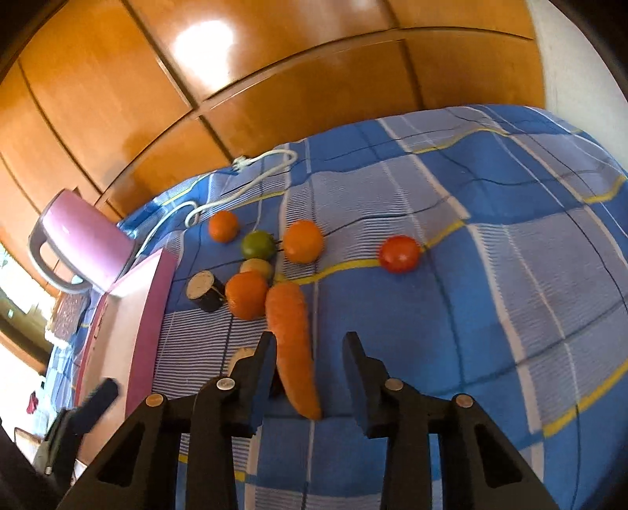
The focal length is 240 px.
the blue checked bedspread seen at (510, 275)/point (139, 255) closer to camera ... The blue checked bedspread seen at (510, 275).
point (270, 456) depth estimate ... 11.9 cm.
range to point (185, 423) ... 6.5 cm.
front-most of point (201, 187), point (280, 307) ... Point (280, 307).
depth of point (136, 241) ... 47.7 cm.
viewer distance to point (438, 430) ... 6.4 cm.
Euclidean the blue checked bedspread seen at (510, 275)–point (185, 423) ... 20.3 cm.
